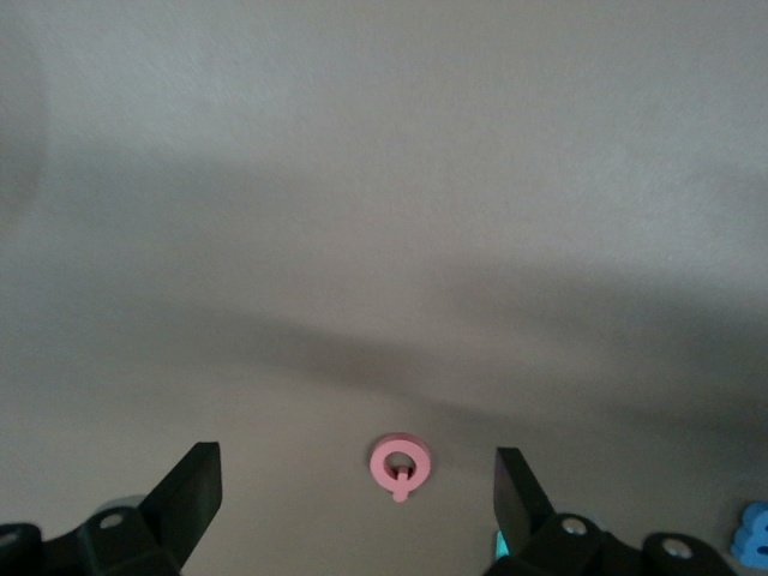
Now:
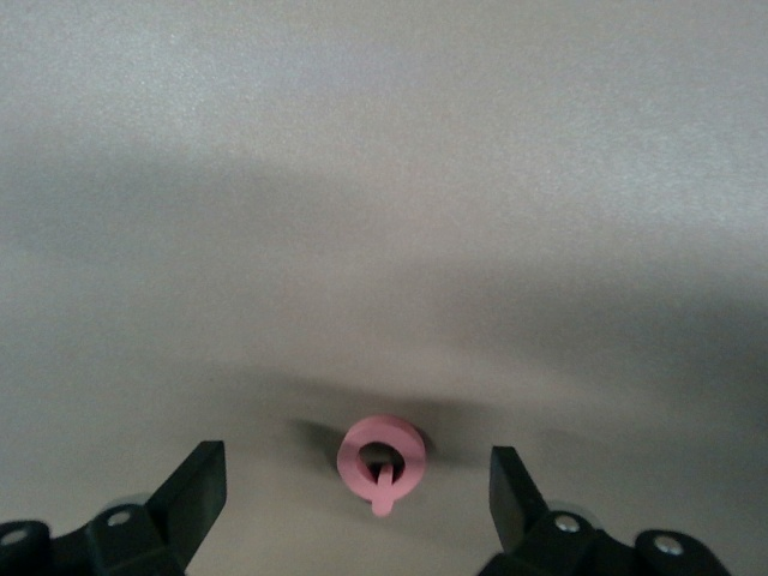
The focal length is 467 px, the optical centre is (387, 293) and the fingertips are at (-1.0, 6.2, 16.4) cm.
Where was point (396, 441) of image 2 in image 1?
[410, 450]
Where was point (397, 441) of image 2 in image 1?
[411, 450]
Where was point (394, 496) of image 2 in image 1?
[409, 487]
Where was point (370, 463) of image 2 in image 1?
[391, 465]
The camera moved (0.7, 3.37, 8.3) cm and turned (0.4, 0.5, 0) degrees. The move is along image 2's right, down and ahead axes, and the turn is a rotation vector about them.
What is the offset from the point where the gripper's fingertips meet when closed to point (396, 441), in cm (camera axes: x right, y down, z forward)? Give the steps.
Match in image 1: (410, 450)
Lens distortion: small
Corrected for the turn = (410, 450) rotated by (-0.4, -0.5, 0) degrees = (406, 454)
Disparity in y = 454 − 441 = 13 px
Pixels from centre = 454 − 293 = 161 px
Depth = (focal length × move down − pixels from centre × move ahead) / disparity = (467 × 3.37 − 161 × 8.3) / 13 = (1573.79 − 1336.3) / 13 = 237.49 / 13 = 18.3 cm
Right of the camera = (x − centre x) × depth / focal length = (396 − 387) × 18.3 / 467 = 0.4 cm
Down from the camera = (y − centre y) × depth / focal length = (441 − 293) × 18.3 / 467 = 5.8 cm
From the fingertips = (right, down, depth) − fingertips = (0.4, 5.8, 18.3) − (-1.0, 6.2, 16.4) = (1.4, -0.4, 1.9) cm
Between the fingers? maybe
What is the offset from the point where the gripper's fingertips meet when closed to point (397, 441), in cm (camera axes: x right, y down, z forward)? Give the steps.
Match in image 1: (411, 450)
Lens distortion: small
Corrected for the turn = (411, 450) rotated by (-0.4, -0.5, 0) degrees = (407, 454)
Disparity in y = 454 − 441 = 13 px
Pixels from centre = 454 − 293 = 161 px
Depth = (focal length × move down − pixels from centre × move ahead) / disparity = (467 × 3.37 − 161 × 8.3) / 13 = (1573.79 − 1336.3) / 13 = 237.49 / 13 = 18.3 cm
Right of the camera = (x − centre x) × depth / focal length = (397 − 387) × 18.3 / 467 = 0.4 cm
Down from the camera = (y − centre y) × depth / focal length = (441 − 293) × 18.3 / 467 = 5.8 cm
From the fingertips = (right, down, depth) − fingertips = (0.4, 5.8, 18.3) − (-1.0, 6.2, 16.4) = (1.4, -0.4, 1.9) cm
Between the fingers? maybe
